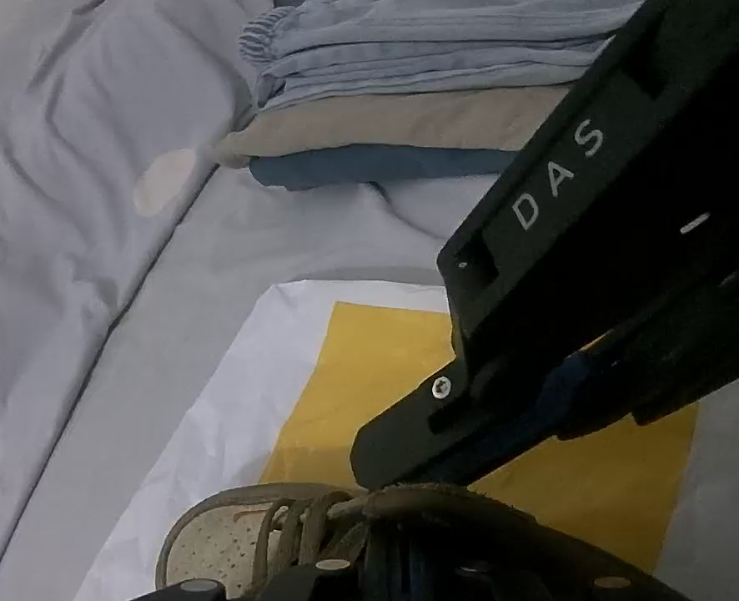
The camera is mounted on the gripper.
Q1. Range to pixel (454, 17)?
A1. ~364 millimetres

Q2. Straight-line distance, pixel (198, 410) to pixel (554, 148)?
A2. ~294 millimetres

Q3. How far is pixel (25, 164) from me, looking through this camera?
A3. ~730 millimetres

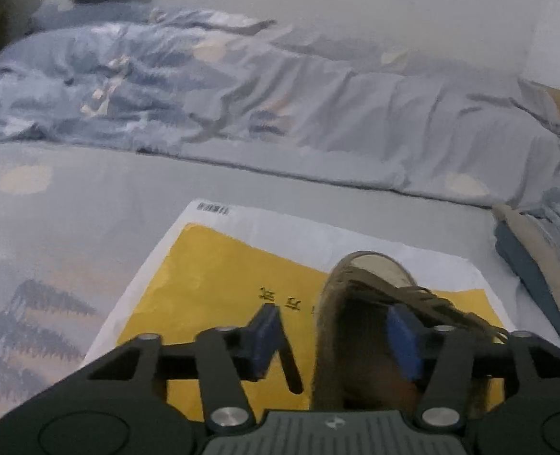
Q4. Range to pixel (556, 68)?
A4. ~1018 millimetres

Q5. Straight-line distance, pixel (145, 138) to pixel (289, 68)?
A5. ~412 millimetres

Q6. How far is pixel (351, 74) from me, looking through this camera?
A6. ~841 millimetres

